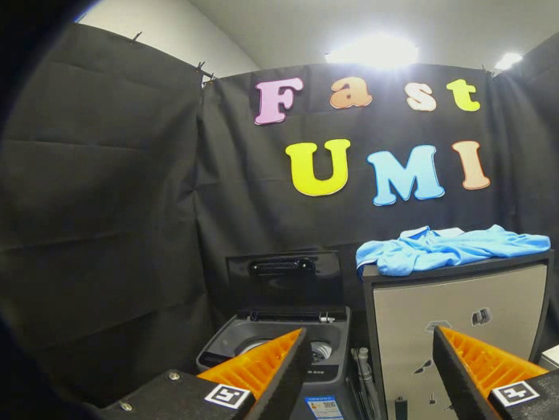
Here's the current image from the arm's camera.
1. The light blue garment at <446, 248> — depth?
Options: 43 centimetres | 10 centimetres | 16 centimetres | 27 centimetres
43 centimetres
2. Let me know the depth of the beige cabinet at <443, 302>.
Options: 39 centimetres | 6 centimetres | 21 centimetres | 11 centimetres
39 centimetres
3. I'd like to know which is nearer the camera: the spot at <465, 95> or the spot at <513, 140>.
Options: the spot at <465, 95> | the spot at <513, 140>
the spot at <513, 140>
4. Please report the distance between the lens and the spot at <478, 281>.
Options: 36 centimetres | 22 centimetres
36 centimetres
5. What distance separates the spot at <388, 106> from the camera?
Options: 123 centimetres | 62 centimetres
123 centimetres
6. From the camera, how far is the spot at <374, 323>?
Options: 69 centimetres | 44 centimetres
44 centimetres
